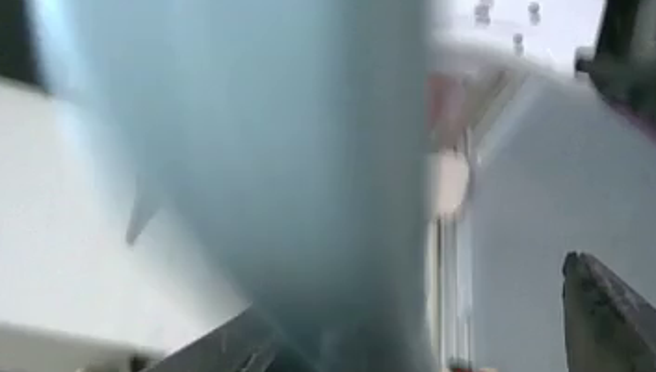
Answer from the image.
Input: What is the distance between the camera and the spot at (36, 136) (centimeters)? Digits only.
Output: 299.5
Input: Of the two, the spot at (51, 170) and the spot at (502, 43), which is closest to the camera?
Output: spot at (502, 43)
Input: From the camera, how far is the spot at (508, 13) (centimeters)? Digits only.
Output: 41.0
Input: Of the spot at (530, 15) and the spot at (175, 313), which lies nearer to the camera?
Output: spot at (530, 15)
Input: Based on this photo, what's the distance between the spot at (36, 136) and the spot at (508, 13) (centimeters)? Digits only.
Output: 280.7
